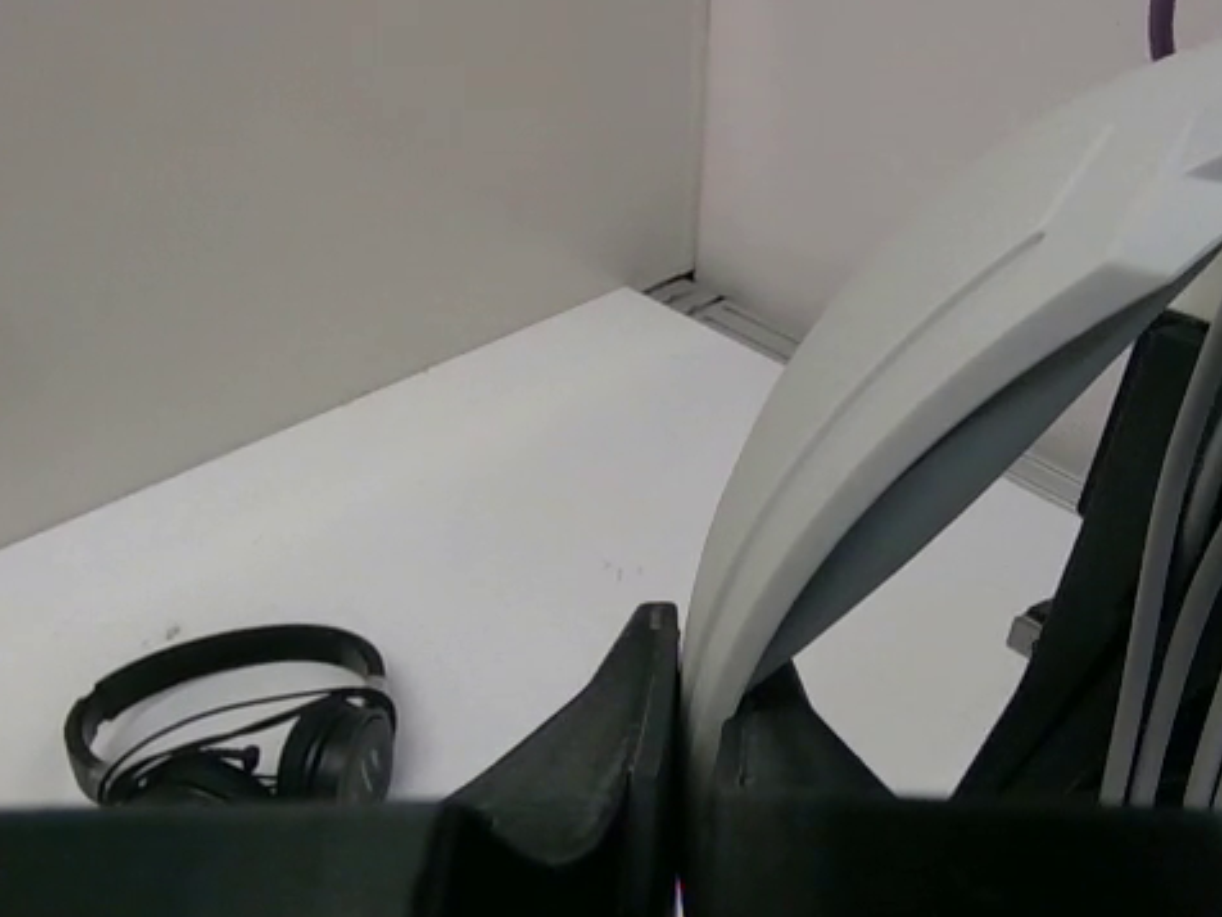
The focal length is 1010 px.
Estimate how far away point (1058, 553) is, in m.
0.735
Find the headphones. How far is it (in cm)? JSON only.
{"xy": [337, 748], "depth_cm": 48.0}
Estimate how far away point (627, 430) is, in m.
0.807
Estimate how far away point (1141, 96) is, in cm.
9.0
